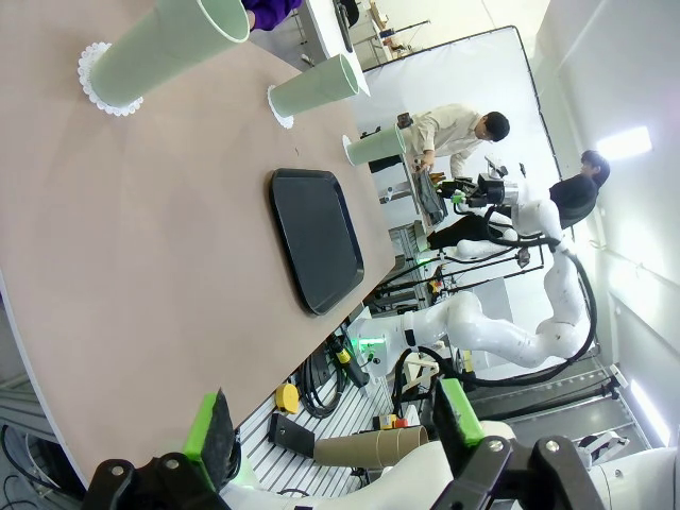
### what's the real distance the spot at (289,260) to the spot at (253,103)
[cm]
30.2 cm

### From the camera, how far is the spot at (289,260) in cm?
63.9 cm

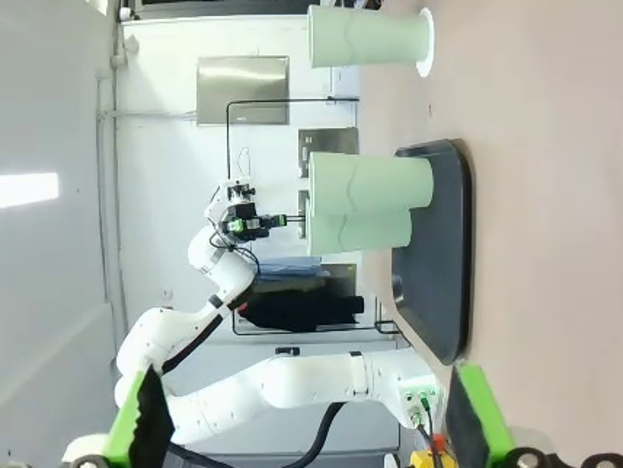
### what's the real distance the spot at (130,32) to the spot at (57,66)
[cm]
120.7 cm

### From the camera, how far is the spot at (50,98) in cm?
307.3 cm

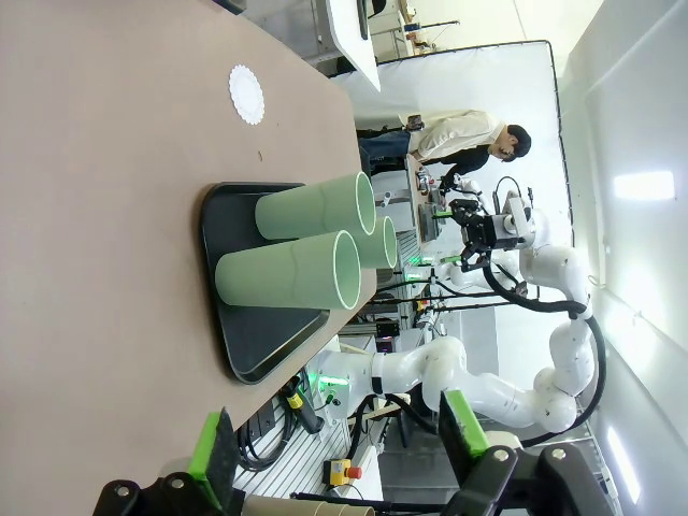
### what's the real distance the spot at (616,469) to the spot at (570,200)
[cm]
307.9 cm

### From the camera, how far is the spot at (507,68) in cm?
334.9 cm

